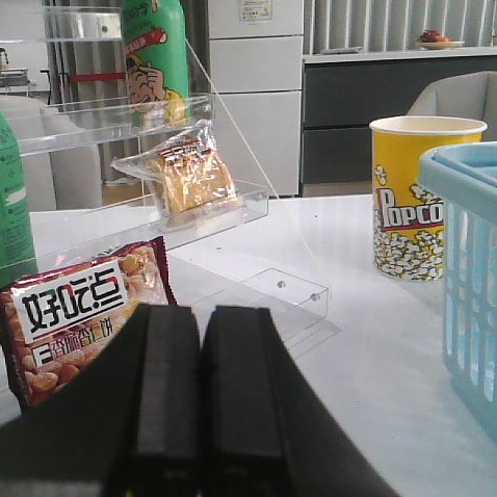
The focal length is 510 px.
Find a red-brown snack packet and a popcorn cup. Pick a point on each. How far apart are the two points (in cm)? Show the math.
Red-brown snack packet: pixel (53, 319), depth: about 34.5 cm
Popcorn cup: pixel (407, 210), depth: about 57.0 cm
Gap across the image: about 33.7 cm
Depth gap = 57.0 - 34.5 = 22.5 cm
Total distance = sqrt(gap across the image^2 + depth gap^2) = sqrt(33.7^2 + 22.5^2) = 40.5 cm
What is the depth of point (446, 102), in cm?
172.3
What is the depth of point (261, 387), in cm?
8.4
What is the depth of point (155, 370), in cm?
8.9
